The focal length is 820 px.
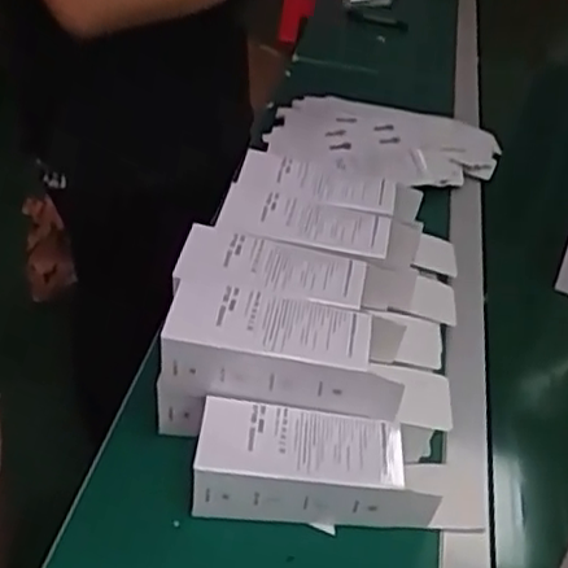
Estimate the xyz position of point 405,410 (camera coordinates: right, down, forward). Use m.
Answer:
(0.100, 0.104, 0.673)

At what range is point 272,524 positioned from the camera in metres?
0.667

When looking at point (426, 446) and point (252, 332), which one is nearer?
point (252, 332)

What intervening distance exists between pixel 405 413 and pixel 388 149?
0.573 meters

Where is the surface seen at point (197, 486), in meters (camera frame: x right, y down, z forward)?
(-0.067, 0.157, 0.642)

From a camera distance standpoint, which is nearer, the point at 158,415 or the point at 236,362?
the point at 236,362

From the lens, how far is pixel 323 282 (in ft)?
2.352

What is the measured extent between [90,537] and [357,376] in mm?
243

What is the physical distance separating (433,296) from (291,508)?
0.302 metres

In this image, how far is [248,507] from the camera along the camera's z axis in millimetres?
656

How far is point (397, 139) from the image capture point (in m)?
1.171

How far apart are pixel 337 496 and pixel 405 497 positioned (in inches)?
2.06

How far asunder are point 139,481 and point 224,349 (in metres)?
0.145

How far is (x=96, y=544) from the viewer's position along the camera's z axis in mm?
648

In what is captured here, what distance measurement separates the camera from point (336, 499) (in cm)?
63.7

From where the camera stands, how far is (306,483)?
62.5cm

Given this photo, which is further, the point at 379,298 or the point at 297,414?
the point at 379,298

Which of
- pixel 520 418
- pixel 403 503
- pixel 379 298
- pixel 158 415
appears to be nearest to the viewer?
pixel 403 503

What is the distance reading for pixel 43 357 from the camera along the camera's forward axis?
2059 mm

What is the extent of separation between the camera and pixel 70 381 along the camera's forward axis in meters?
2.022

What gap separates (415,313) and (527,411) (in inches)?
17.71

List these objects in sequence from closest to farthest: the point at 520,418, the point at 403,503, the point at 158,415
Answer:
the point at 403,503, the point at 158,415, the point at 520,418

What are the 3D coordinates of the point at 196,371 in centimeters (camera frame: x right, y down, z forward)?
(-6.9, 6.9, 65.2)
